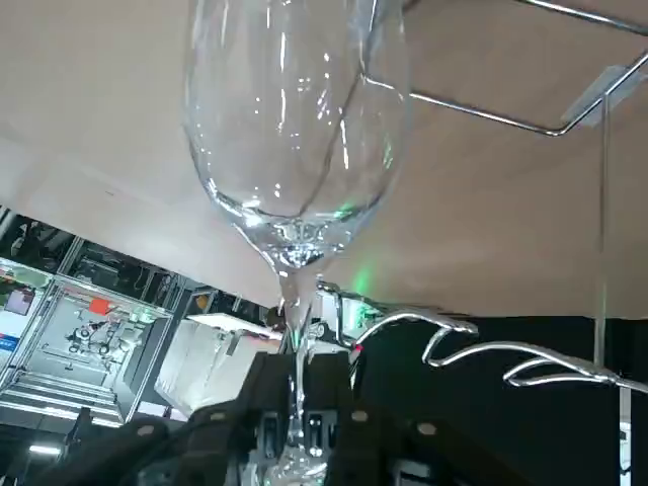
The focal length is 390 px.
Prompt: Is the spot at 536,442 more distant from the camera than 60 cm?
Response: Yep.

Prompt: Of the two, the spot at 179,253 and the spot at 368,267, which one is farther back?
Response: spot at 179,253

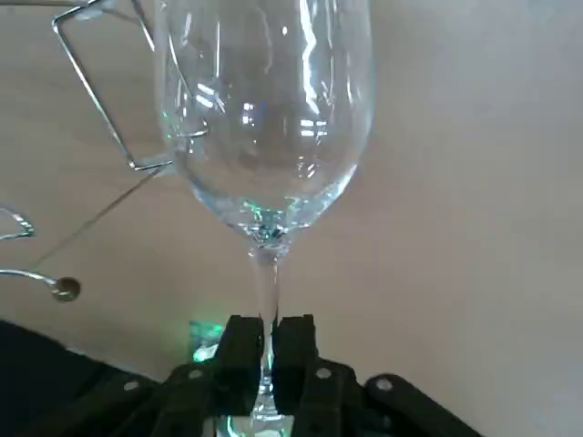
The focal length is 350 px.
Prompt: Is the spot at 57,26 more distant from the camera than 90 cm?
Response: Nope.

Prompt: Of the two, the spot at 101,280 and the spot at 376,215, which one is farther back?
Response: spot at 101,280

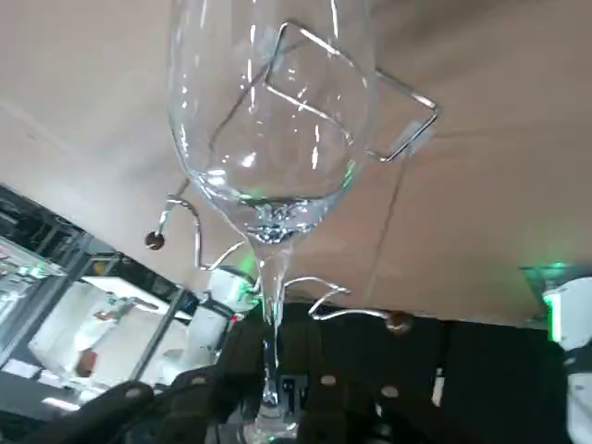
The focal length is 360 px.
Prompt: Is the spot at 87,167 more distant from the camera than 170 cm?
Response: Nope.

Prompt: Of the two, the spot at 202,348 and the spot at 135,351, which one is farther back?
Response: spot at 135,351

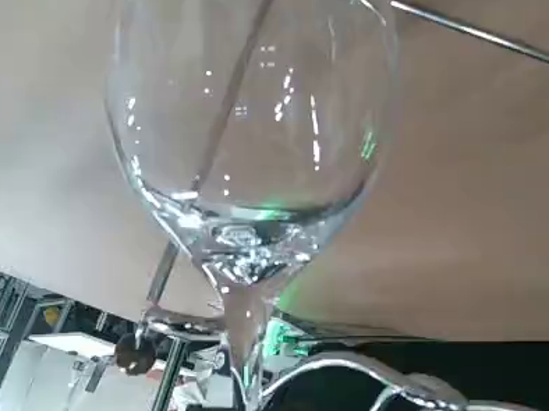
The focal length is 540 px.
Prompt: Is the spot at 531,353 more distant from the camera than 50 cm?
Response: Yep.

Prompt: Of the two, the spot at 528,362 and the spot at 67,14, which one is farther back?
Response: spot at 528,362

